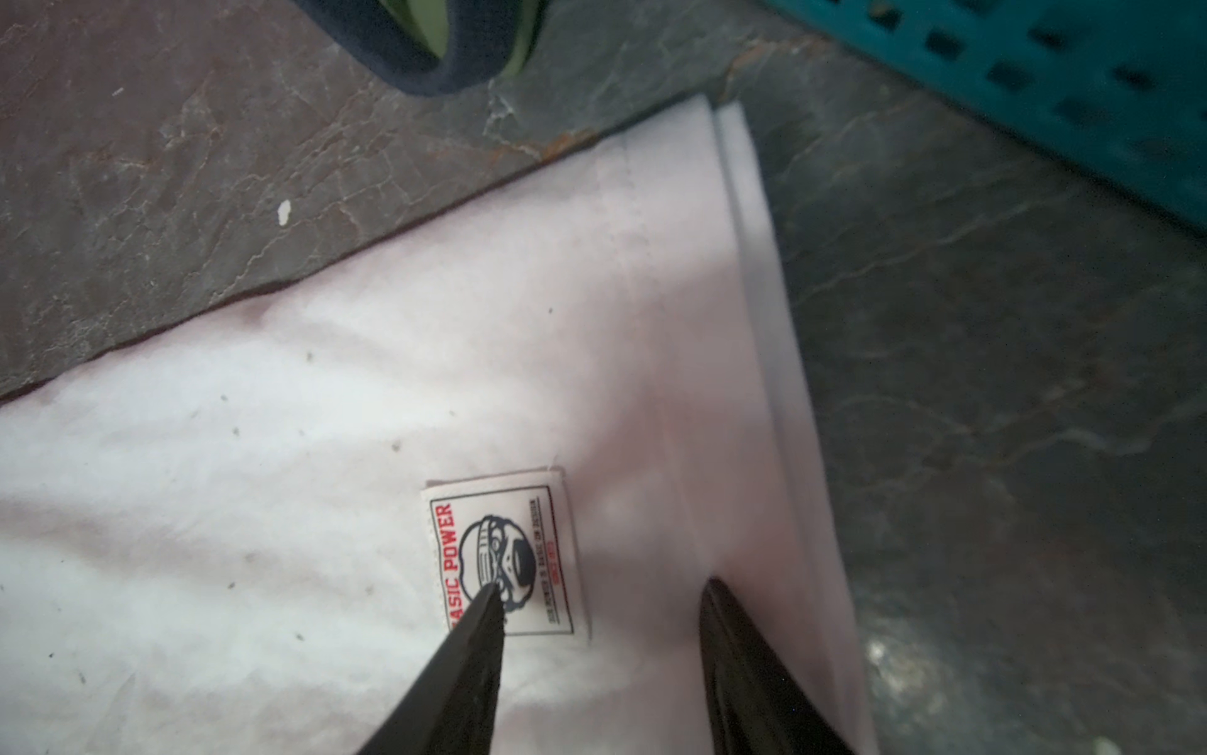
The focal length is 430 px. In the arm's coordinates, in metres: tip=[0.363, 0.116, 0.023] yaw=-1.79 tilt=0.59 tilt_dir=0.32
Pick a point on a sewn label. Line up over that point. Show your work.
Sewn label: at (500, 520)
Spot straight below the gripper: (600, 594)
Error right in the picture ~ -0.026 m
Error up in the picture ~ 0.015 m
Picture right, in the arm's axes = (cos(yaw), sin(yaw)) = (cos(-1.79), sin(-1.79)) = (-0.217, -0.976)
Picture up, in the arm's axes = (-sin(yaw), cos(yaw)) = (0.976, -0.217)
Move = error right * picture right + error up * picture up = -0.026 * (-0.217, -0.976) + 0.015 * (0.976, -0.217) = (0.020, 0.022) m
Goal = tip + move = (0.363, 0.116) + (0.020, 0.022) = (0.383, 0.138) m
Distance to move = sqrt(0.020**2 + 0.022**2) = 0.030 m
Lined up before the move (within 0.02 m)? 0.030 >= 0.02, so no
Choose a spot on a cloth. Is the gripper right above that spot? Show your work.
Cloth: at (567, 328)
Spot straight below the gripper: (600, 594)
Error right in the picture ~ -0.007 m
Error up in the picture ~ 0.060 m
Picture right, in the arm's axes = (cos(yaw), sin(yaw)) = (cos(-1.79), sin(-1.79)) = (-0.217, -0.976)
Picture up, in the arm's axes = (-sin(yaw), cos(yaw)) = (0.976, -0.217)
Move = error right * picture right + error up * picture up = -0.007 * (-0.217, -0.976) + 0.060 * (0.976, -0.217) = (0.060, -0.006) m
Goal = tip + move = (0.363, 0.116) + (0.060, -0.006) = (0.423, 0.110) m
Distance to move = sqrt(0.060**2 + (-0.006)**2) = 0.060 m
Lined up (within 0.02 m)? 0.060 >= 0.02, so no
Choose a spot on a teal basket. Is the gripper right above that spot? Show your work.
Teal basket: at (1087, 74)
Spot straight below the gripper: (600, 594)
Error right in the picture ~ 0.076 m
Error up in the picture ~ 0.086 m
Picture right, in the arm's axes = (cos(yaw), sin(yaw)) = (cos(-1.79), sin(-1.79)) = (-0.217, -0.976)
Picture up, in the arm's axes = (-sin(yaw), cos(yaw)) = (0.976, -0.217)
Move = error right * picture right + error up * picture up = 0.076 * (-0.217, -0.976) + 0.086 * (0.976, -0.217) = (0.067, -0.093) m
Goal = tip + move = (0.363, 0.116) + (0.067, -0.093) = (0.430, 0.023) m
Distance to move = sqrt(0.067**2 + (-0.093)**2) = 0.115 m
Lined up (within 0.02 m)? 0.115 >= 0.02, so no
